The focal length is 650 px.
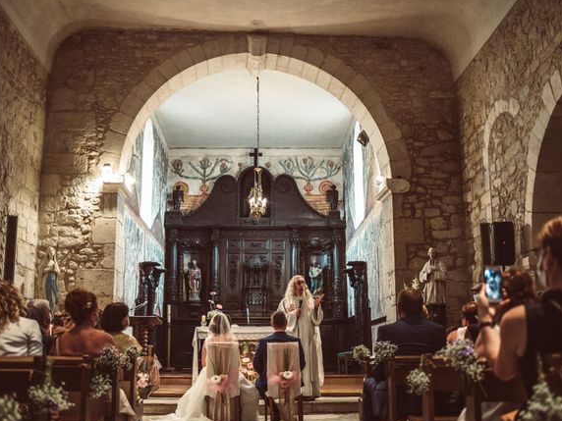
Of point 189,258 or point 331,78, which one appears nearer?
point 331,78

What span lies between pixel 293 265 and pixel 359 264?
4.35 metres

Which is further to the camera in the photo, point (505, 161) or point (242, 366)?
point (242, 366)

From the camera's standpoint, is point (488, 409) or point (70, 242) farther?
point (70, 242)

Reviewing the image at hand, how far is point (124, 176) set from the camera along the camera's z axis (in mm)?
10195

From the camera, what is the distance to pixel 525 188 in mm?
8105

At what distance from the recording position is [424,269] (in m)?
9.59

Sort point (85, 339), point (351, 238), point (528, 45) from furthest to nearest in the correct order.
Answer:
1. point (351, 238)
2. point (528, 45)
3. point (85, 339)

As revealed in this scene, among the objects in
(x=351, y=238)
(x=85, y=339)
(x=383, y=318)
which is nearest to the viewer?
(x=85, y=339)

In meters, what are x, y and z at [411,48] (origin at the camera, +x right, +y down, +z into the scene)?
(2.17, -2.71, 10.97)

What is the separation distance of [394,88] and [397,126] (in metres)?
0.66

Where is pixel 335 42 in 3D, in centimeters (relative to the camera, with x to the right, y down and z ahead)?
(91, -280, 1091)

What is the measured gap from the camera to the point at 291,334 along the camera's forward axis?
31.0 feet

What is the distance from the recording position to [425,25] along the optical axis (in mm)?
10478

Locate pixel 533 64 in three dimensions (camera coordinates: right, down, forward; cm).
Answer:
(299, -173, 780)

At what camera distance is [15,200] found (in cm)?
905

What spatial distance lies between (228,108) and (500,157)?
8.17 metres

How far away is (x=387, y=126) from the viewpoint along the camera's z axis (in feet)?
34.8

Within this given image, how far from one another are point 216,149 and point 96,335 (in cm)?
1402

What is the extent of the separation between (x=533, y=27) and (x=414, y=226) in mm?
3529

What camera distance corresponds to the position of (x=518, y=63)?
830 cm

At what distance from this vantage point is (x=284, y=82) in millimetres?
14148

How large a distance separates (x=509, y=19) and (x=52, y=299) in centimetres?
746
